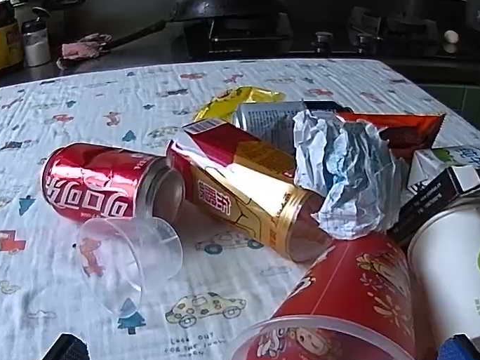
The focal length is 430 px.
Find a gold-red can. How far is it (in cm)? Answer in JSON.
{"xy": [245, 192], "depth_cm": 29.6}
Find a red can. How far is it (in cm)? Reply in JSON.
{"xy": [98, 182], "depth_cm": 30.2}
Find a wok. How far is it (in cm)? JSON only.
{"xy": [228, 3], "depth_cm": 95.1}
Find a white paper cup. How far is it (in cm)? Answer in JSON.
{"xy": [470, 276], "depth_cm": 21.8}
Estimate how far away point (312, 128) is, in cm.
26.7
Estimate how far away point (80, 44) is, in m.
0.90
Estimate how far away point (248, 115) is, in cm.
38.0
